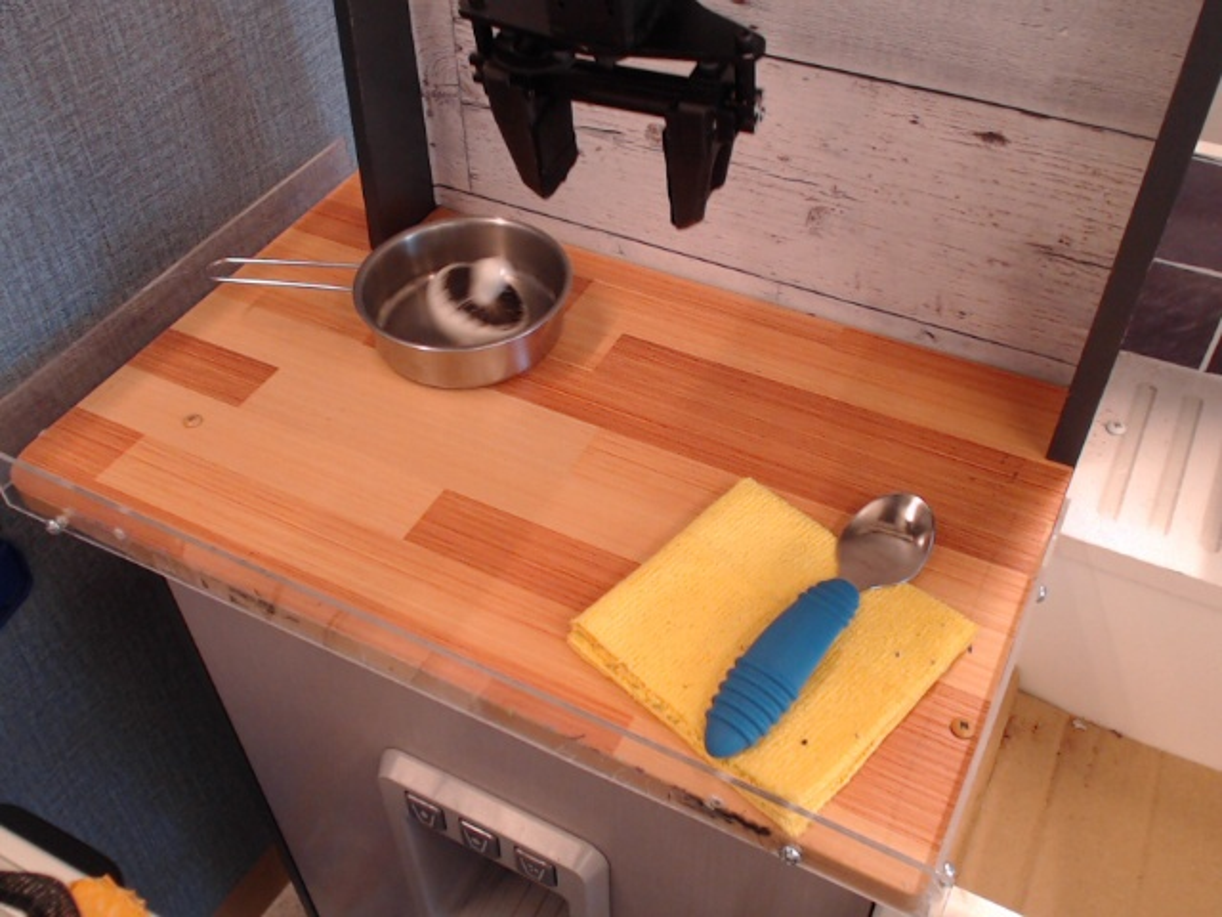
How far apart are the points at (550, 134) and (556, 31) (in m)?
0.052
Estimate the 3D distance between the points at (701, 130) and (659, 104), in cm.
2.0
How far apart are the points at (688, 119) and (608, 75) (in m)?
0.036
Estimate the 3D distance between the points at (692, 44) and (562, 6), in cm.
4.1
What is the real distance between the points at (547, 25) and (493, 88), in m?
0.029
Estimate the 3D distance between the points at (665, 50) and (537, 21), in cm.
4.6
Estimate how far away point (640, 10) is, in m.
0.351
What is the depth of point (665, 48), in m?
0.352
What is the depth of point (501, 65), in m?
0.380
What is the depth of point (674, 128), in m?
0.365
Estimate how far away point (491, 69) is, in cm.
38.0
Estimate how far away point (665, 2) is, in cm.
36.7
